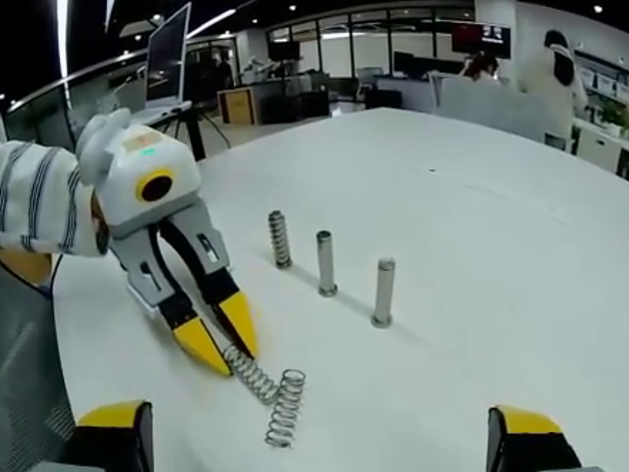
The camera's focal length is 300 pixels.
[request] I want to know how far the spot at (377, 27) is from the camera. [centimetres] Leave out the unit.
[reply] 454.6
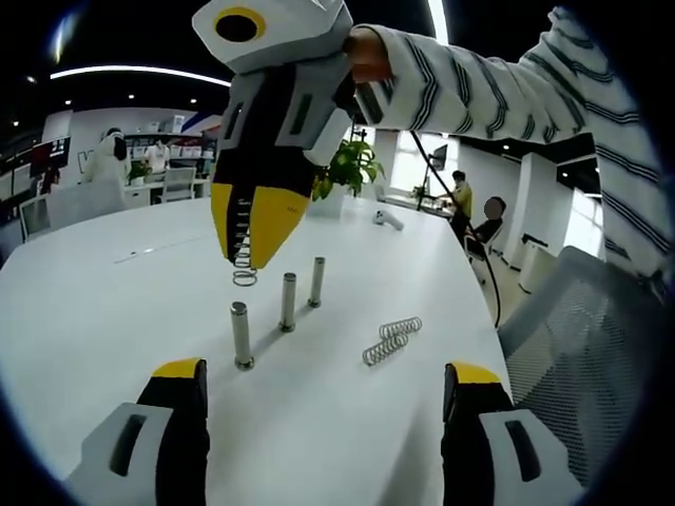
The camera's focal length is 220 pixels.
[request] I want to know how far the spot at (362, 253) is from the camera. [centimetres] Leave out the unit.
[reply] 47.5
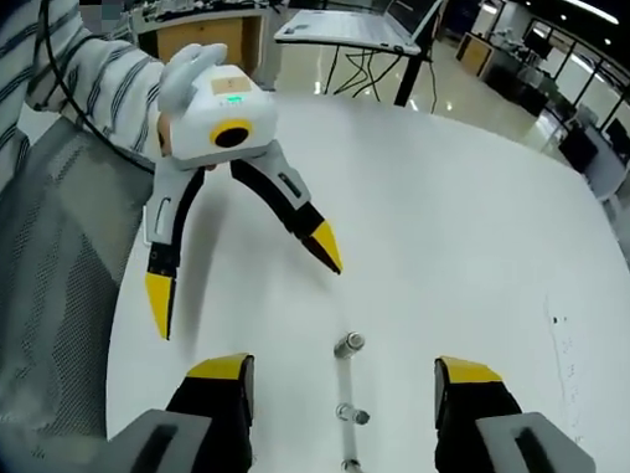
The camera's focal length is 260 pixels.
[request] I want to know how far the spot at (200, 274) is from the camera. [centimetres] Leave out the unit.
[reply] 25.5
